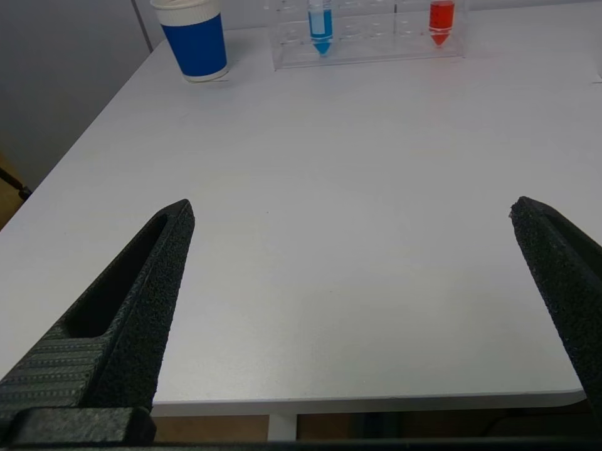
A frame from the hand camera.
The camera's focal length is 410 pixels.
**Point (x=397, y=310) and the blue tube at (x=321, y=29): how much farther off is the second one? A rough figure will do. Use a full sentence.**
Along the optical axis, the blue tube at (x=321, y=29) is offset behind point (x=397, y=310) by 24 centimetres.

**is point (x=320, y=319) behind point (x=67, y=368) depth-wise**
Yep.

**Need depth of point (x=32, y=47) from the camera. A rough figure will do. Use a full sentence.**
Along the camera's viewing axis, point (x=32, y=47) is 74 centimetres out.

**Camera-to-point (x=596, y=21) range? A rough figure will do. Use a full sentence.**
The photo places point (x=596, y=21) at a depth of 53 centimetres.

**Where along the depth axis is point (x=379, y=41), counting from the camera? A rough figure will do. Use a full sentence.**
Point (x=379, y=41) has a depth from the camera of 54 centimetres.

